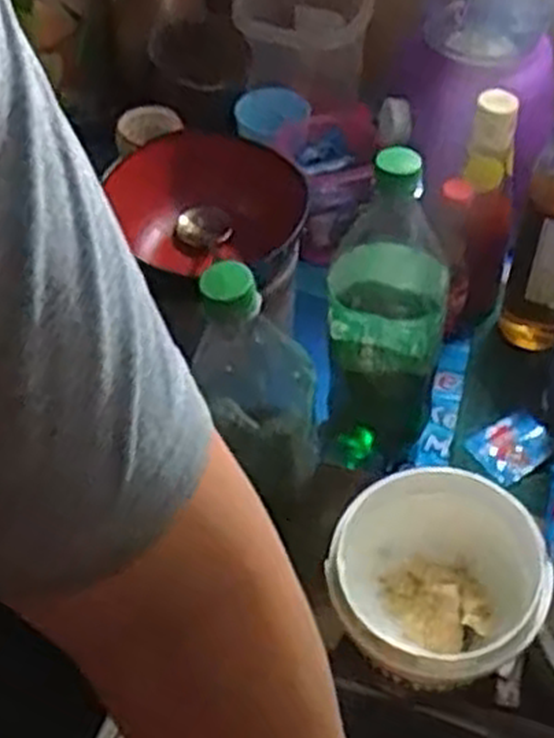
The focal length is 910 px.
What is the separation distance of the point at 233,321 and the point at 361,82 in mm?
576

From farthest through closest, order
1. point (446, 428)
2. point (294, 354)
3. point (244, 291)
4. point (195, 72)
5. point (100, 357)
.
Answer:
point (195, 72), point (446, 428), point (294, 354), point (244, 291), point (100, 357)

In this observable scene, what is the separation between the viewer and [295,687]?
36.5 cm

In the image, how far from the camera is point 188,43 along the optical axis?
37.54 inches

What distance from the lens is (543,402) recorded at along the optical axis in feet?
2.57

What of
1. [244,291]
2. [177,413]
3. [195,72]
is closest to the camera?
[177,413]

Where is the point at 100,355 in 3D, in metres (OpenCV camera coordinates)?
(-0.052, -0.004, 0.279)

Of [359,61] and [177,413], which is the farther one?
[359,61]

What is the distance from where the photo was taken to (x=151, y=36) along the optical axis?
968 mm

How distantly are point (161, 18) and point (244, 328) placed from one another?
0.57 metres

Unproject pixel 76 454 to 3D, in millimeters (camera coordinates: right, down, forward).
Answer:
(-60, 26, 279)

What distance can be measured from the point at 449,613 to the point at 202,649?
274 millimetres

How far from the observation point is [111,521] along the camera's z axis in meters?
0.29

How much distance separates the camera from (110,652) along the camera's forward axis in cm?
34.9

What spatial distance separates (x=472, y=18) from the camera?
2.683 feet

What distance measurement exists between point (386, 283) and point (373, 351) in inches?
2.18

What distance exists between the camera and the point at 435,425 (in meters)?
0.78

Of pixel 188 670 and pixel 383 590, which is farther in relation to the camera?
pixel 383 590

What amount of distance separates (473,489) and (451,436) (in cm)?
20.1

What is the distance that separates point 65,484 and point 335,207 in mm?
652

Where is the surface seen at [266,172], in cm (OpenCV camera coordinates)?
(-0.7, -15.8, 75.0)

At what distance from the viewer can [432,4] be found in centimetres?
86.2

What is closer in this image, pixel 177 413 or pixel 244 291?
pixel 177 413
